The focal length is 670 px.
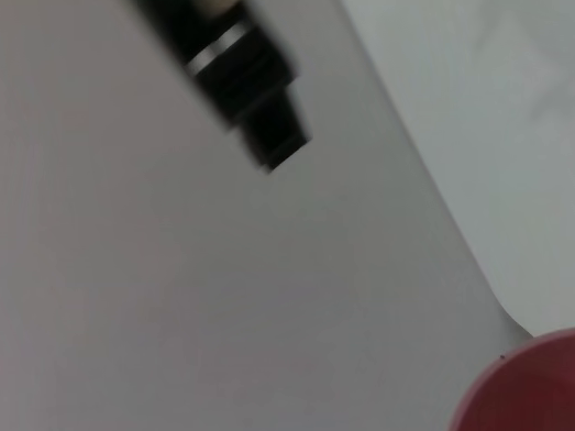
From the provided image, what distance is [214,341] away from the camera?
43.3 centimetres

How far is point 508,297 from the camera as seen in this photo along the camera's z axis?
47.0 centimetres

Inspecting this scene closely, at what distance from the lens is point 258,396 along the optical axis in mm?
417

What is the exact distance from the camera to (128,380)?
421mm

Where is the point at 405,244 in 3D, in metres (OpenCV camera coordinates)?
(0.086, 0.021, 0.492)

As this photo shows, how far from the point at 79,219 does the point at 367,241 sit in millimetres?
205

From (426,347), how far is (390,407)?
0.049 meters

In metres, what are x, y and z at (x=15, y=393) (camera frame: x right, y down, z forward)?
(-0.166, 0.109, 0.412)

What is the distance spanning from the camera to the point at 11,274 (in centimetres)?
44.1

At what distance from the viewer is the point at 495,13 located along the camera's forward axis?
1.364ft

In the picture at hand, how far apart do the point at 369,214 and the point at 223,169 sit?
114 mm

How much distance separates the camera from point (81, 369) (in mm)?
420

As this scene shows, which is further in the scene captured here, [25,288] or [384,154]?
[384,154]

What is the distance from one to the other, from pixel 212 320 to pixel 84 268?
3.71 inches

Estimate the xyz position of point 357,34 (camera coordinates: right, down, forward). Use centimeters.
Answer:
(6.1, -15.7, 58.2)

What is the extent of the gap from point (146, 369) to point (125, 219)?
0.108m

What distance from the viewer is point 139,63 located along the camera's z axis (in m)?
0.532

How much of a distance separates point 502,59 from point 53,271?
0.320 metres

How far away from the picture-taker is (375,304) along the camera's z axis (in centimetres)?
46.4
